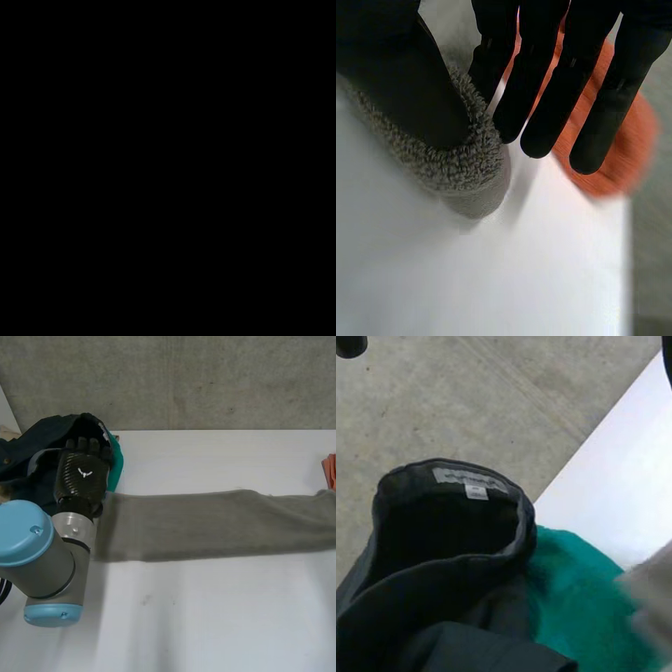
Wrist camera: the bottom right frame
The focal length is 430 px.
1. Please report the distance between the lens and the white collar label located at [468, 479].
Estimated at 37 cm.
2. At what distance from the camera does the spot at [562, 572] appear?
36 cm or so.
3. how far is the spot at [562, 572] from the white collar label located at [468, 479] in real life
Roughly 11 cm in a straight line.
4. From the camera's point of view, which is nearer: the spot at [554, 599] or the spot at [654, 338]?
It's the spot at [554, 599].
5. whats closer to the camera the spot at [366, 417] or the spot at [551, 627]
The spot at [551, 627].
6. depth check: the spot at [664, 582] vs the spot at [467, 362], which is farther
The spot at [467, 362] lies farther out.
